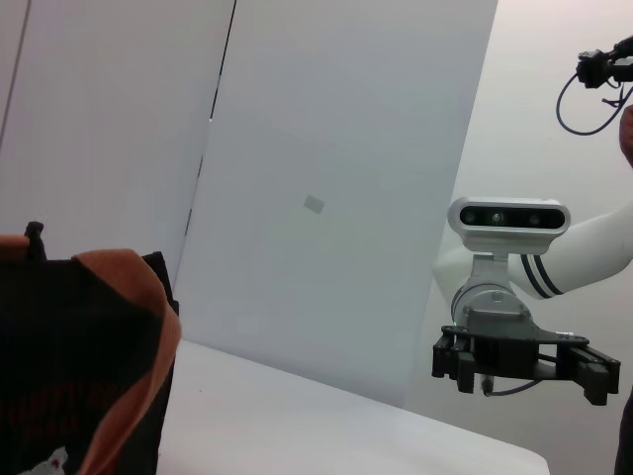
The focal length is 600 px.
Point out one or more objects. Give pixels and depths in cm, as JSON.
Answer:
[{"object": "pale wall panel", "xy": [326, 198], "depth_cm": 96.5}]

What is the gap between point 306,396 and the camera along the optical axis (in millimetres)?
853

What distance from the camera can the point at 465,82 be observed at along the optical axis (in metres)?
0.919

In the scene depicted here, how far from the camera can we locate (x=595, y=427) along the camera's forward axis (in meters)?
2.649

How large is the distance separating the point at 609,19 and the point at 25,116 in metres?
2.481

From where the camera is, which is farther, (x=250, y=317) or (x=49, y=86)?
(x=250, y=317)

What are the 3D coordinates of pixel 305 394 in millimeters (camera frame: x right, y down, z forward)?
(-7, 219, 857)

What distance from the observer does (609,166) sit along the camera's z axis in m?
2.484

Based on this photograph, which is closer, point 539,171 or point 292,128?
point 292,128

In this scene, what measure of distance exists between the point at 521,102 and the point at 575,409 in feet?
4.437

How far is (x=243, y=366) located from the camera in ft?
3.077

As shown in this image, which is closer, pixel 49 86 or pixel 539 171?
pixel 49 86

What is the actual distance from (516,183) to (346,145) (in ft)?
5.963

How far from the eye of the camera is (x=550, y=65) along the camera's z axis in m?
2.522

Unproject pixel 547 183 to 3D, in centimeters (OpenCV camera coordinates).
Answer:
(99.5, -23.8, 254.7)

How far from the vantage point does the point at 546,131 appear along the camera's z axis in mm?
2538

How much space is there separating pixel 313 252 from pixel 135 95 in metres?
0.359

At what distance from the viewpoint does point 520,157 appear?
256.9 centimetres
